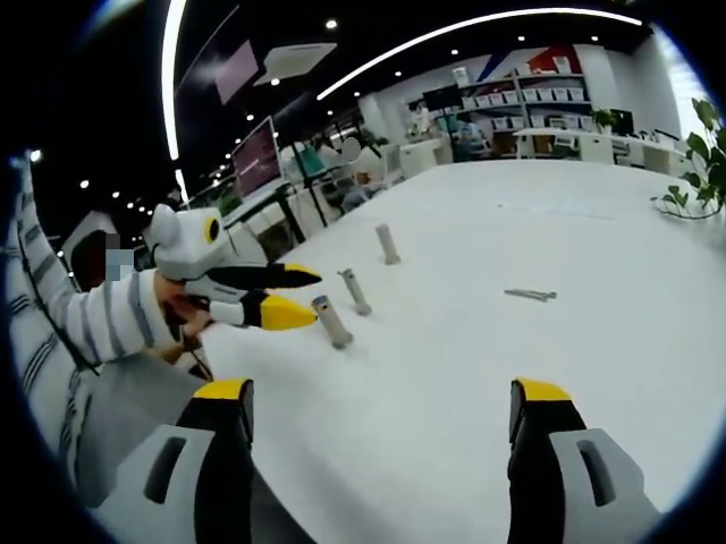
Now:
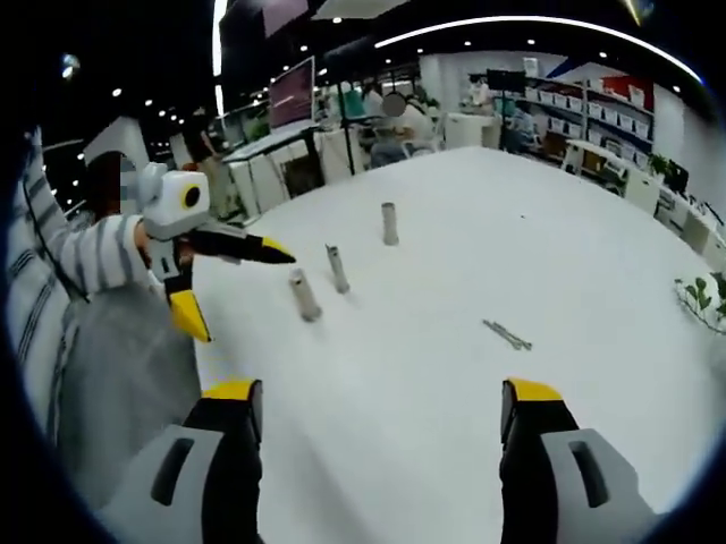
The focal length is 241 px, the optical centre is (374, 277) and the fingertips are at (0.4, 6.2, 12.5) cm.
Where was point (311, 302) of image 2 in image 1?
[340, 328]
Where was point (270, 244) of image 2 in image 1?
[293, 267]
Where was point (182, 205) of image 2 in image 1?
[206, 239]
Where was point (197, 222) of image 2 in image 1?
[219, 257]
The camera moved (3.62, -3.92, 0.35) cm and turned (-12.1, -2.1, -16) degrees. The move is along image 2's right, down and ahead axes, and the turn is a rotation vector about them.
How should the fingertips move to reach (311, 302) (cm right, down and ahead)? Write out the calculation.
In image 1: (340, 328)
Lens distortion: small
With the camera's turn undone = (340, 328) rotated by (12.1, 2.1, 16) degrees = (344, 267)
Disparity in y = 267 - 302 = -35 px
Pixels from centre = 267 - 277 = -10 px
Depth = (focal length * move down - pixels from centre * move ahead) / disparity = (241 * (-3.92) - (-10) * 0.35) / (-35) = (-944.72 - (-3.5)) / (-35) = -941.22 / (-35) = 26.9 cm
Right of the camera: about -7.3 cm
Down from the camera: about 2.9 cm
Offset = (right, down, depth) - fingertips = (-7.3, 2.9, 26.9) - (0.4, 6.2, 12.5) = (-7.7, -3.3, 14.4) cm
Between the fingers? no
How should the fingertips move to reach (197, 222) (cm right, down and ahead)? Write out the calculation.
In image 1: (219, 257)
Lens distortion: too large to triangulate
Depth by eye: about 20.8 cm
Right of the camera: about -19.5 cm
Down from the camera: about -6.0 cm
Offset = (right, down, depth) - fingertips = (-19.5, -6.0, 20.8) - (0.4, 6.2, 12.5) = (-19.9, -12.2, 8.3) cm
Between the fingers? no
